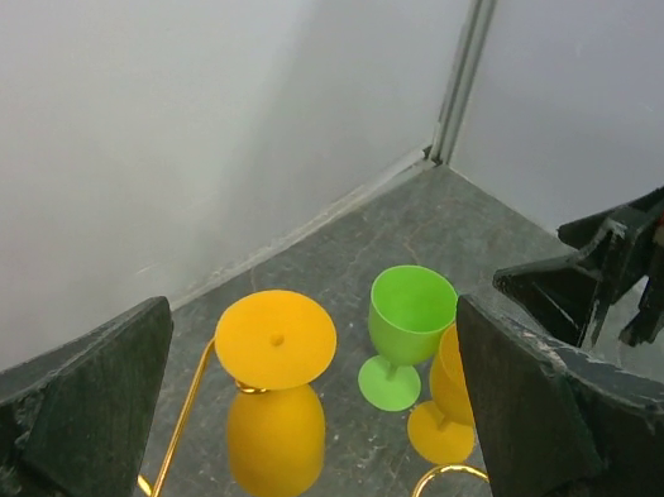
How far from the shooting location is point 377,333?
0.49 m

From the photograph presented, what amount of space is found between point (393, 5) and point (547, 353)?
2.013ft

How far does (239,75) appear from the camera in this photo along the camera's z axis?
50.7 centimetres

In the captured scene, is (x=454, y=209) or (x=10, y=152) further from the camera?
(x=454, y=209)

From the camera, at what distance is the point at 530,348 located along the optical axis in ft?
0.33

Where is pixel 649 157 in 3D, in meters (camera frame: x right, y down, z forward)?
(0.437, -0.126, 0.682)

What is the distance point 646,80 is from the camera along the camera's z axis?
2.099 feet

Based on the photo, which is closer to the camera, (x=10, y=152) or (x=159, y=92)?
(x=10, y=152)

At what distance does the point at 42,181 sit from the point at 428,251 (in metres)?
0.52

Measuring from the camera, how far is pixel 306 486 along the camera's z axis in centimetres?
39.5

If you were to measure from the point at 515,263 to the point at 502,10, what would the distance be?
381 millimetres

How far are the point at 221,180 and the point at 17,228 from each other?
0.22m

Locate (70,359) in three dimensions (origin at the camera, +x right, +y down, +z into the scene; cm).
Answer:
(-5.1, 2.2, 9.4)

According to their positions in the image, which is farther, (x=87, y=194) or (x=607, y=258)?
(x=87, y=194)

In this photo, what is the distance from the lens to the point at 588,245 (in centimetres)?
27.3

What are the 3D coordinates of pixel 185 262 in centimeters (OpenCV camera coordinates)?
(-18.4, 1.7, 61.6)

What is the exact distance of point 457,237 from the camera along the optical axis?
78.0 cm

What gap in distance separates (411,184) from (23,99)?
2.031 feet

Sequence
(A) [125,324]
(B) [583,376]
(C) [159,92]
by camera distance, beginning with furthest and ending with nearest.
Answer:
(C) [159,92]
(A) [125,324]
(B) [583,376]

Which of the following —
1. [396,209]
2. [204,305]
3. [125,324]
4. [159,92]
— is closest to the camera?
[125,324]

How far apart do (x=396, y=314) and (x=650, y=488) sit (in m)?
0.49

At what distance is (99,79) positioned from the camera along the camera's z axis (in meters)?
0.41

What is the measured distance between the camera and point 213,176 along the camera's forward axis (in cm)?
56.3
